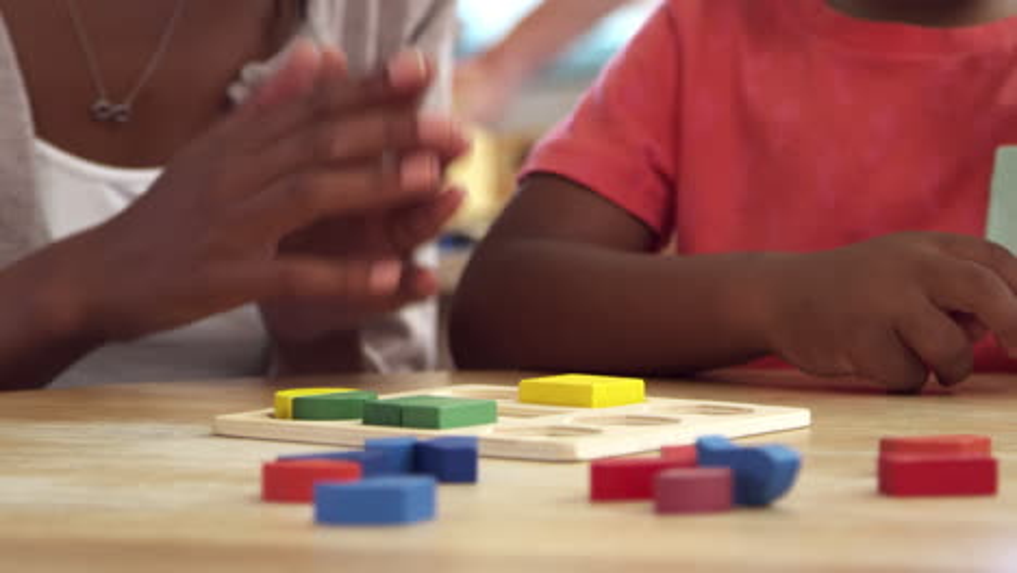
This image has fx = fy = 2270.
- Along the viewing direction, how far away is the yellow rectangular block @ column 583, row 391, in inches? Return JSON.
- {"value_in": 38}
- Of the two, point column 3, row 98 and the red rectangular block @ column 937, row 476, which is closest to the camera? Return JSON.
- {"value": "red rectangular block @ column 937, row 476"}
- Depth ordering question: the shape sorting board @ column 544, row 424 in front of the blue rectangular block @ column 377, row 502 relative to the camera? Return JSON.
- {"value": false}
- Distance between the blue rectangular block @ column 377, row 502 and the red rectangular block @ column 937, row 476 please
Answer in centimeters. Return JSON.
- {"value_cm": 19}
